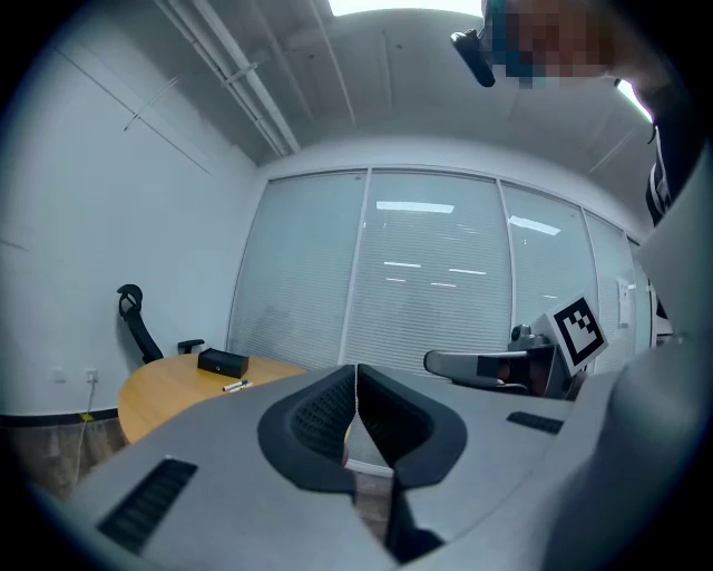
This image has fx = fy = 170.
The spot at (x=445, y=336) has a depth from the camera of 103 cm.
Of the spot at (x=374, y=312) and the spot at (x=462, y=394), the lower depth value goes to the spot at (x=462, y=394).
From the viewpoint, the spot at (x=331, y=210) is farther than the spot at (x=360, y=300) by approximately 20 cm.
